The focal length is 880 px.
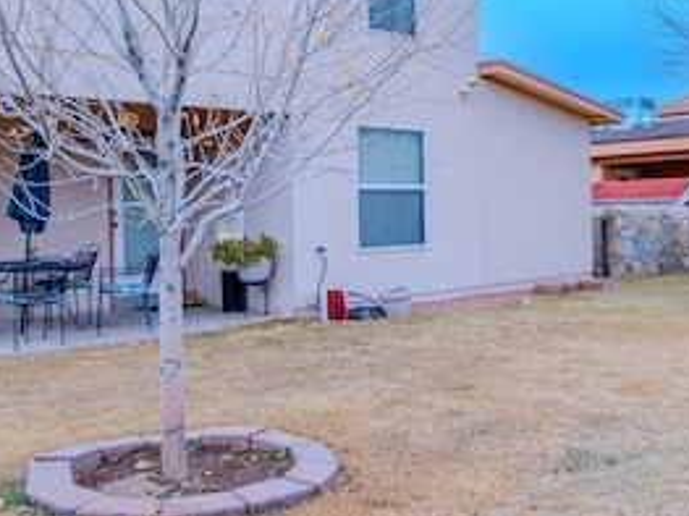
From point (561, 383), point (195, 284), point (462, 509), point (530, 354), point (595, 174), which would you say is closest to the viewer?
point (462, 509)

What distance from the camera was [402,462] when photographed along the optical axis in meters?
4.42

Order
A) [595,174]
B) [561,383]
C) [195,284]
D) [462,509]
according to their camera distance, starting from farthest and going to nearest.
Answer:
[595,174], [195,284], [561,383], [462,509]

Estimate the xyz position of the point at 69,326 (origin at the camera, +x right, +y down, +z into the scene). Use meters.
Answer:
(-2.96, 0.73, 9.90)

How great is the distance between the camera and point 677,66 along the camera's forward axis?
12.7 meters

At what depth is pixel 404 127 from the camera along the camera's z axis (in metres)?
10.6

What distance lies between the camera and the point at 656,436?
186 inches

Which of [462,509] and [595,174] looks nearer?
[462,509]

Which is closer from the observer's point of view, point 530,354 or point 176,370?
point 176,370

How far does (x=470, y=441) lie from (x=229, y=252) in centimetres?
575

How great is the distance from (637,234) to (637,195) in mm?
2660

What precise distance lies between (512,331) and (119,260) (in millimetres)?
5142

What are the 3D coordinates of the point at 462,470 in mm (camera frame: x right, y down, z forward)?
(576, 1016, 4256)

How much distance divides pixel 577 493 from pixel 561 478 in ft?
0.73

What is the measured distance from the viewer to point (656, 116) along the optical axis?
24618 millimetres

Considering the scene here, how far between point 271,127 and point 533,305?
25.0 feet

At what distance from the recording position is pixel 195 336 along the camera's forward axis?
8.95 metres

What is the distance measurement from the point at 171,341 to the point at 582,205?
10.4 metres

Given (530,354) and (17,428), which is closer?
(17,428)

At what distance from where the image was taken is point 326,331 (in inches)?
359

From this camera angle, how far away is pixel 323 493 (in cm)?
399

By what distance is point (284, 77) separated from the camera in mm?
4624

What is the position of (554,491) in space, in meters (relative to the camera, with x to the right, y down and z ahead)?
(0.94, 1.03, 3.91)
